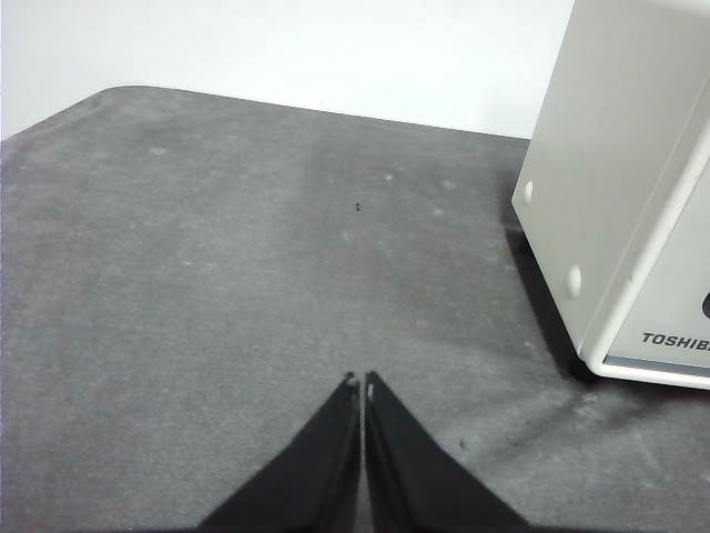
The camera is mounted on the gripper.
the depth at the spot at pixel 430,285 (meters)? 0.374
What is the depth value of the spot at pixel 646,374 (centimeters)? 27.3
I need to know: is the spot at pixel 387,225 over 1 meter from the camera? no
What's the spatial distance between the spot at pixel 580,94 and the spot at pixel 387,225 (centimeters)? 18.6
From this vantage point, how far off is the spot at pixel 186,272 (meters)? 0.352
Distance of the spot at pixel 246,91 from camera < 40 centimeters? no
